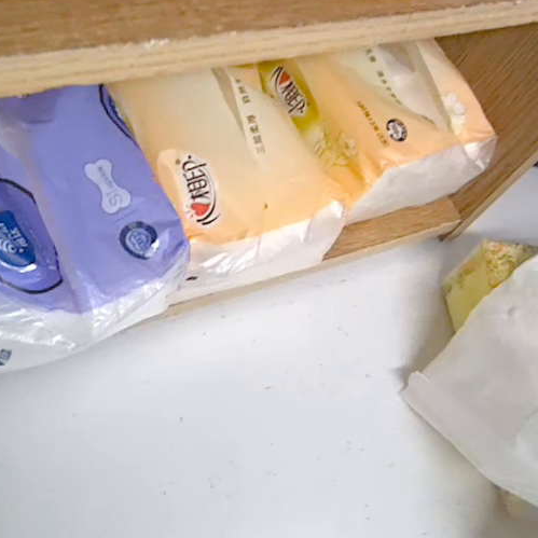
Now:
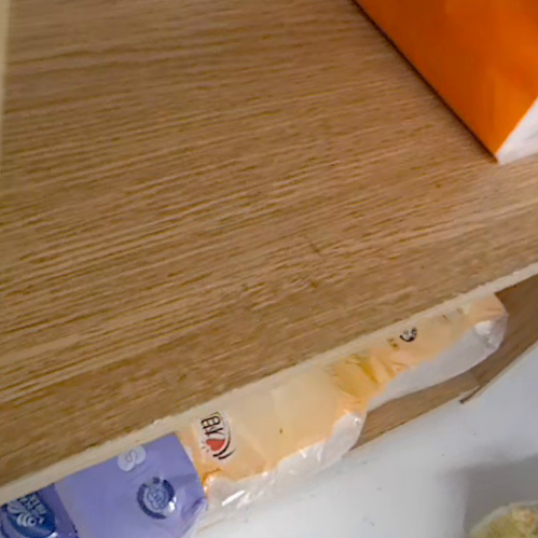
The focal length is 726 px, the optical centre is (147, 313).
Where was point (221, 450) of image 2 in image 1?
[205, 215]
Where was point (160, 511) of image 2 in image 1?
[141, 252]
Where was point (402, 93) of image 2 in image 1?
out of view
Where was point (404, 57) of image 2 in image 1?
out of view
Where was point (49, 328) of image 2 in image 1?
out of view
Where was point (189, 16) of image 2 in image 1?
out of view
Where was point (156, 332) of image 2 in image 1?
out of view
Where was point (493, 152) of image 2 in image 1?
out of view
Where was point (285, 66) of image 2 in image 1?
out of view
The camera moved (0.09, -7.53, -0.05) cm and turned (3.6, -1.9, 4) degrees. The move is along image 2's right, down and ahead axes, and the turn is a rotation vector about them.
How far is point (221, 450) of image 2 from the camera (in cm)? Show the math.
In image 1: (205, 215)
Lens distortion: small, but non-square pixels can throw off triangulation
Estimated depth ≈ 29.8 cm
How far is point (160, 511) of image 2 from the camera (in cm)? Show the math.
In image 1: (141, 252)
Lens distortion: small, but non-square pixels can throw off triangulation
Estimated depth ≈ 27.4 cm
